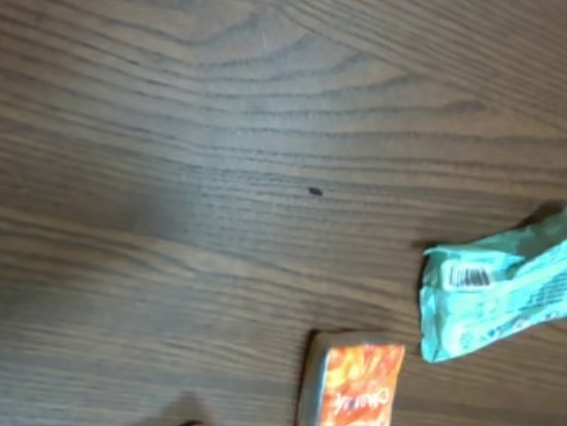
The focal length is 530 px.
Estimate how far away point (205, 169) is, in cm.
27.2
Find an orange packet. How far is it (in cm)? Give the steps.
Position in the image: (353, 358)
Edge pixels: (302, 390), (391, 407)
Size in pixels = sqrt((391 - 302)**2 + (407 - 390)**2) = 91 px
Actual size ~ 5.6 cm
Distance = focal length * actual size / size in pixels = 530 * 5.6 / 91 = 32.6 cm
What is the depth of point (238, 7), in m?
0.258
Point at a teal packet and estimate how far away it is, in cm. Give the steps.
Position in the image: (508, 282)
Edge pixels: (496, 235), (524, 328)
Size in pixels = sqrt((524 - 496)**2 + (328 - 235)**2) = 97 px
Actual size ~ 6.0 cm
Distance = focal length * actual size / size in pixels = 530 * 6.0 / 97 = 32.8 cm
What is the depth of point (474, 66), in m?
0.308
